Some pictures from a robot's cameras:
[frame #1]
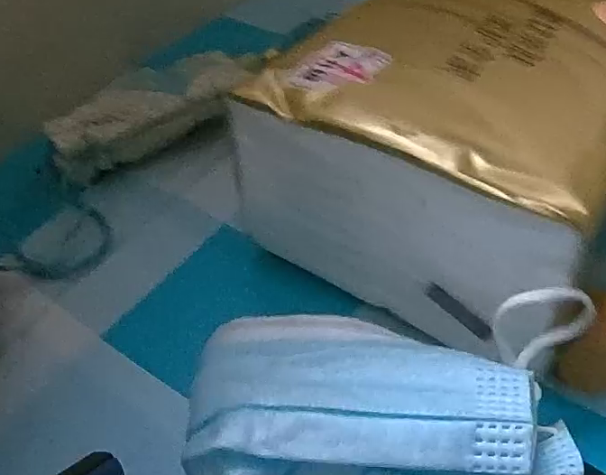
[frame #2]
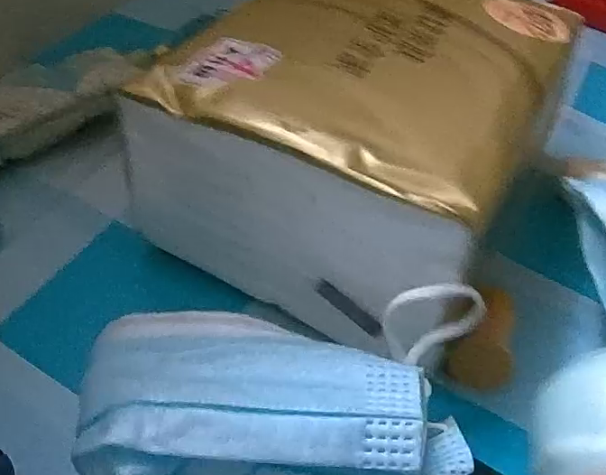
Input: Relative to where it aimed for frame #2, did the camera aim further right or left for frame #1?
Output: left
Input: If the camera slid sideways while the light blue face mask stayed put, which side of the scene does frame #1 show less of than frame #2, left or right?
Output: right
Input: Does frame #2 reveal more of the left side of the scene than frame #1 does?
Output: no
